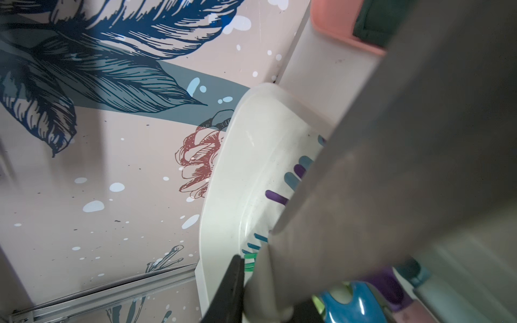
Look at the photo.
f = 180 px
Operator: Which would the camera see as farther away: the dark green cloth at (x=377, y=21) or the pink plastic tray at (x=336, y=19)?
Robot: The pink plastic tray
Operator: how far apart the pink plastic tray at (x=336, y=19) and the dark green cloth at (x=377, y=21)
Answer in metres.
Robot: 0.047 m
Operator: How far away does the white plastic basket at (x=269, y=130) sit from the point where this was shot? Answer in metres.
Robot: 0.240 m
